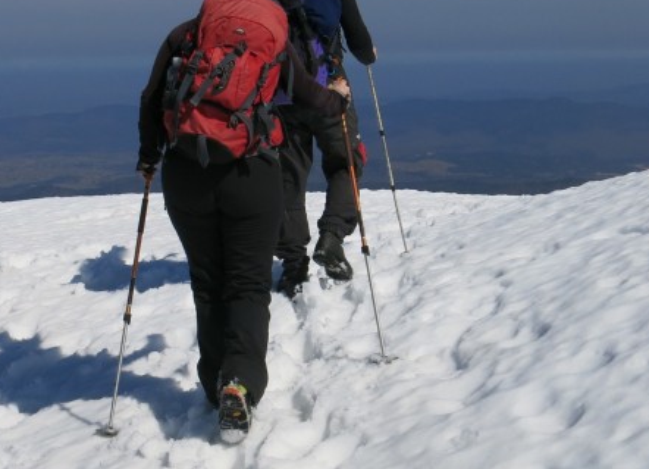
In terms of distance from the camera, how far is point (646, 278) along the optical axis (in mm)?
6424

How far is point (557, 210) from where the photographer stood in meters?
10.2

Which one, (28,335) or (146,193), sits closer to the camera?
(146,193)

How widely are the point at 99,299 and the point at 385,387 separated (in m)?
4.61

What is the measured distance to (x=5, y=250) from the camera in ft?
38.6

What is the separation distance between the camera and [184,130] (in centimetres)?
487

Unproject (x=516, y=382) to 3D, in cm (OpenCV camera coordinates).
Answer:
(116, 90, 525)

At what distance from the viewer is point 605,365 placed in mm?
5124

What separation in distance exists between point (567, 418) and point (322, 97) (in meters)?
2.38

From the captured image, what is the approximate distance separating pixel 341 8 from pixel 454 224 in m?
4.31

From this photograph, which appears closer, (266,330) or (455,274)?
(266,330)

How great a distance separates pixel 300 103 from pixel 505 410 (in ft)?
7.28

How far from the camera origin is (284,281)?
26.4 ft

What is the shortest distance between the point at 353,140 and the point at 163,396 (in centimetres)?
312

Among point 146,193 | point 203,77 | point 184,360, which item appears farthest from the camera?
point 184,360

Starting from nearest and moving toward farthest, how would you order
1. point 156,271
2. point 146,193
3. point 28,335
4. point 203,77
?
point 203,77 → point 146,193 → point 28,335 → point 156,271

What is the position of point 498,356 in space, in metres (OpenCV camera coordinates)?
(1.17, 0.82, 5.79)

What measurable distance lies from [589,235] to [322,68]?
3.14 m

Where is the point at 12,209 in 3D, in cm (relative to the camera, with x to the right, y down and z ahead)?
(-660, -53, 1731)

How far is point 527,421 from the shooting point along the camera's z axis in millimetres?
4714

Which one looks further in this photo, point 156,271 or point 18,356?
point 156,271

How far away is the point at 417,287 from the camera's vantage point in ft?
25.9

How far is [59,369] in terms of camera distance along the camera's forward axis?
24.6ft
